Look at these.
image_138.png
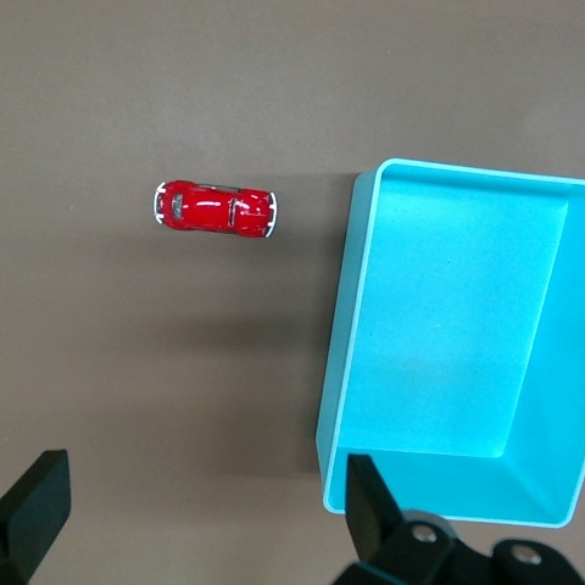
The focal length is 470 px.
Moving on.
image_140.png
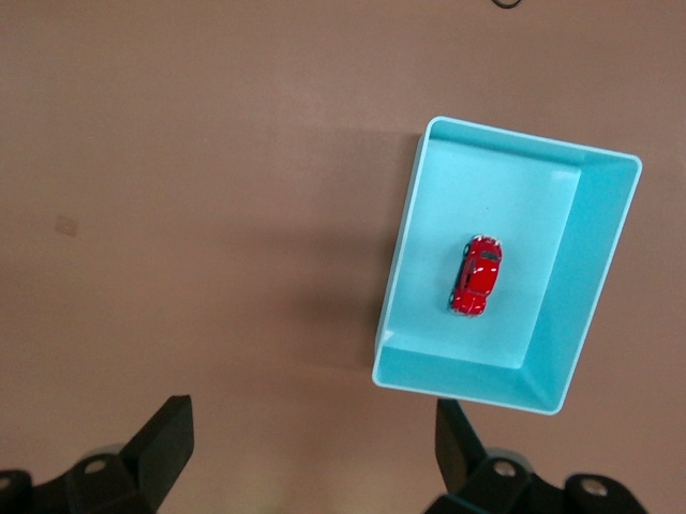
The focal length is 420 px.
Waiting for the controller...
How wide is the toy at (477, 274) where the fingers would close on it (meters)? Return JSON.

{"answer_m": 0.048}

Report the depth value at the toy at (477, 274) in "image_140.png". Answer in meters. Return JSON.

{"answer_m": 0.533}

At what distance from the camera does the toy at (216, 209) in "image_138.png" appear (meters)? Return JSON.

{"answer_m": 0.434}

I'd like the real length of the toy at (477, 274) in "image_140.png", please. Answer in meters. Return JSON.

{"answer_m": 0.108}

